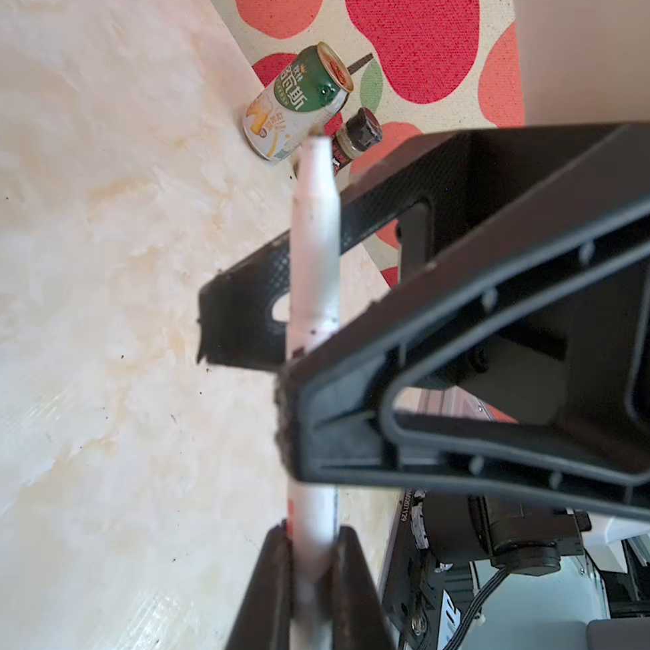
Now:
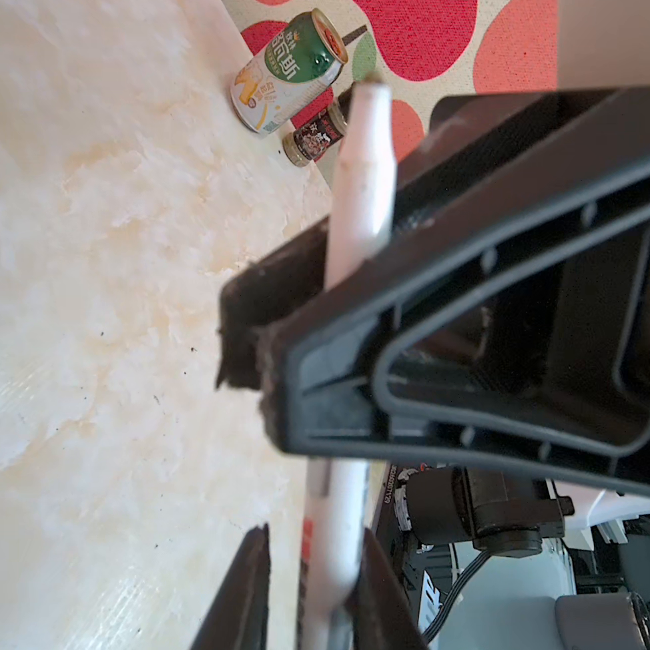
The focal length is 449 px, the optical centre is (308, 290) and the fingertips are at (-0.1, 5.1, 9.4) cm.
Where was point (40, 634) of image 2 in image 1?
[65, 642]
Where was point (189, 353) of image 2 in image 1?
[205, 373]
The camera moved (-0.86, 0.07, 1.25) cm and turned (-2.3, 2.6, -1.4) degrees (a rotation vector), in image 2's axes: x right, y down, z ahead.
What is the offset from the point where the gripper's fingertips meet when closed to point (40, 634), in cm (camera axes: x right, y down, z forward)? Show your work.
Match in image 1: (65, 642)
Lens distortion: small, but non-square pixels can throw off triangulation
Depth by eye ~ 19.2 cm
Right of the camera ~ -11.5 cm
Down from the camera ~ 13.8 cm
From the fingertips = (right, down, depth) - fingertips = (-11.5, 13.8, 19.2) - (-0.1, 5.1, 9.4) = (-11.4, 8.7, 9.8) cm
Between the fingers? no
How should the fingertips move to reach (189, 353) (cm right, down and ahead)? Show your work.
Match in image 1: (205, 373)
Lens distortion: small
Corrected for the turn = (205, 373) rotated by (2.3, -2.6, 1.4) degrees = (182, 353)
Shift in x = 182 - 189 = -7 px, too small to triangulate
Depth by eye ~ 31.0 cm
Right of the camera ~ -8.2 cm
Down from the camera ~ 4.1 cm
From the fingertips = (right, down, depth) - fingertips = (-8.2, 4.1, 31.0) - (-0.1, 5.1, 9.4) = (-8.1, -1.0, 21.6) cm
Between the fingers? no
